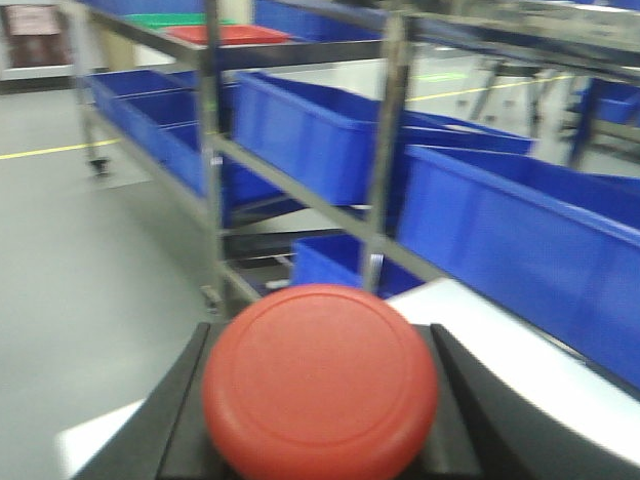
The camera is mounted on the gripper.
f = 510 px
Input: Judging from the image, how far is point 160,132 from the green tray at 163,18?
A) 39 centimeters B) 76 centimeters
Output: A
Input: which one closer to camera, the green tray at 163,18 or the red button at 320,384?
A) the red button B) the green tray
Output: A
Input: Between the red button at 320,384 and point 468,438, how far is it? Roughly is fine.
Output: 3 centimeters
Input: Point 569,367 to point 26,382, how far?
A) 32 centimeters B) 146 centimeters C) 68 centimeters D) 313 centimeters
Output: B
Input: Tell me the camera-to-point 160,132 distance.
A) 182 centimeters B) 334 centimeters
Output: A
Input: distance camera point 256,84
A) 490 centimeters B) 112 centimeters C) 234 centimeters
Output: B
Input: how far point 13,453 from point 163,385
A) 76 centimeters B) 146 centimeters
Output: B
